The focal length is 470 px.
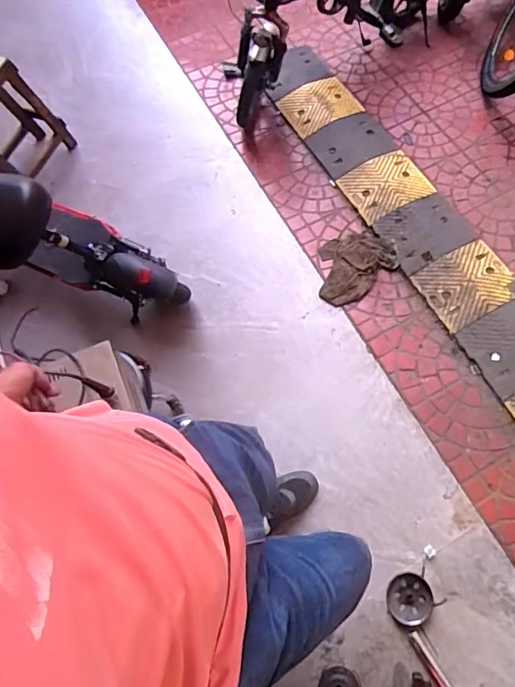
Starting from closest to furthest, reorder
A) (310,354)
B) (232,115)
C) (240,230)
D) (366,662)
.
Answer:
(366,662) < (310,354) < (240,230) < (232,115)

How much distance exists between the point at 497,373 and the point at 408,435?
0.331 meters

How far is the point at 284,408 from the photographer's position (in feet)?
4.877

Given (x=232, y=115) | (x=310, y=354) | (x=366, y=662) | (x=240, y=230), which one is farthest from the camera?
(x=232, y=115)

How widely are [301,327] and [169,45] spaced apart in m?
1.610

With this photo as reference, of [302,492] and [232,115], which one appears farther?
[232,115]

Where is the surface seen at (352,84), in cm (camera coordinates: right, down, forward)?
(42.0, -111.6, 194.0)

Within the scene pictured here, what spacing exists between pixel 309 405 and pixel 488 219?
0.922 meters

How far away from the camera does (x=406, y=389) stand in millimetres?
1406

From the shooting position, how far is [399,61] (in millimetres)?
1953

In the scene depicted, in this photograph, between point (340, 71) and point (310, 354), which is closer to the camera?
point (310, 354)

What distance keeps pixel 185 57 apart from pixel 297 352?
5.243 ft

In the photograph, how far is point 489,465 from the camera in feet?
4.174

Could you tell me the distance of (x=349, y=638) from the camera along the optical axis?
1238mm

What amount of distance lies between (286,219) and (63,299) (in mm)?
859

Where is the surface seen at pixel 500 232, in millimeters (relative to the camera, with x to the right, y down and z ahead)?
(865, -396, 1548)

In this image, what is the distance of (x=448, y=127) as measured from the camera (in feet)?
5.806

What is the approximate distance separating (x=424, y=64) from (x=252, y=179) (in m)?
0.946

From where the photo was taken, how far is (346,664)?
1219 mm

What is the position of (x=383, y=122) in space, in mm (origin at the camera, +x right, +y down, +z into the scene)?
(526, -909, 1836)

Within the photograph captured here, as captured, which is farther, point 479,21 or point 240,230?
point 479,21

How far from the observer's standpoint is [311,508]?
53.34 inches

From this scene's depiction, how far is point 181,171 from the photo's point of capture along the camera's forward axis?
76.23 inches
